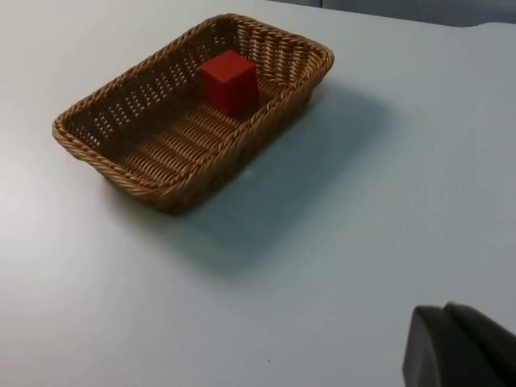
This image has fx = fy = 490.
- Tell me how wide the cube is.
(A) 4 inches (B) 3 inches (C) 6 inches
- B
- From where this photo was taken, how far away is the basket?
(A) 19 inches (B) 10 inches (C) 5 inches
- A
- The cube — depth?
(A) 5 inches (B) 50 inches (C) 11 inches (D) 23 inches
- D
